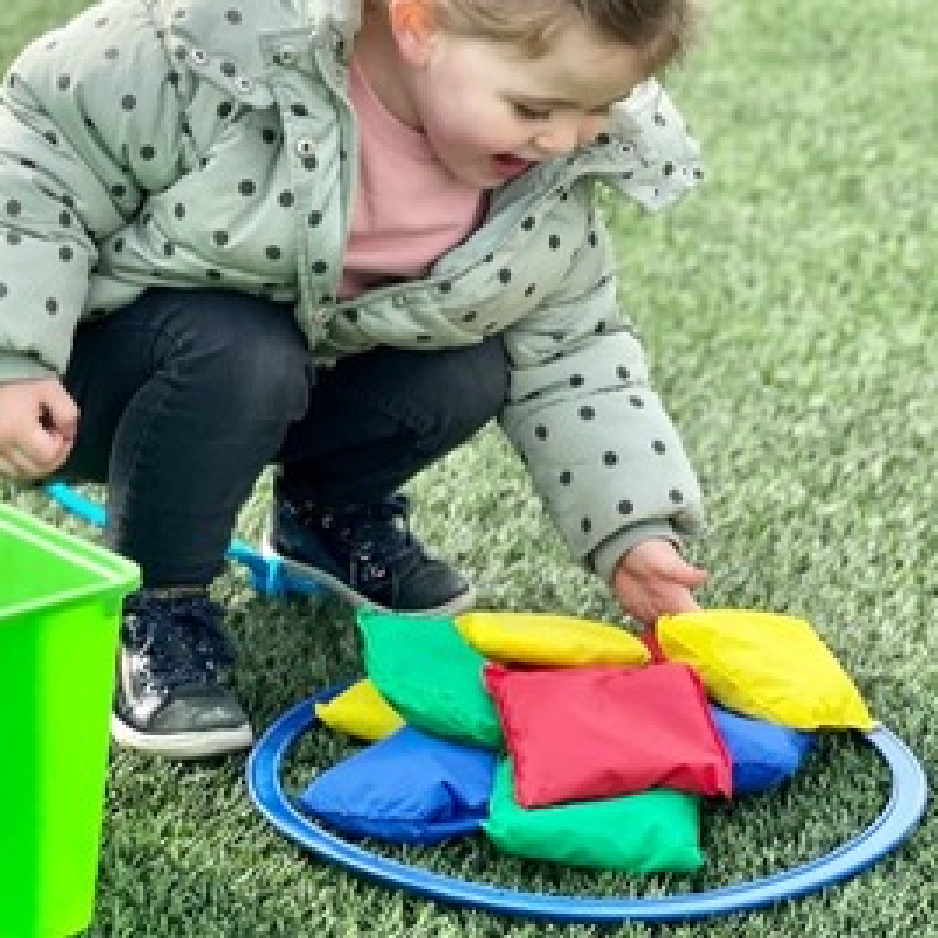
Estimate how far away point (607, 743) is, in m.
1.87
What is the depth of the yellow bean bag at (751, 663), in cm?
196.8
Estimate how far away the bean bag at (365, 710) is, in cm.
197.8
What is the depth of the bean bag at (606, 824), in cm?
180.8
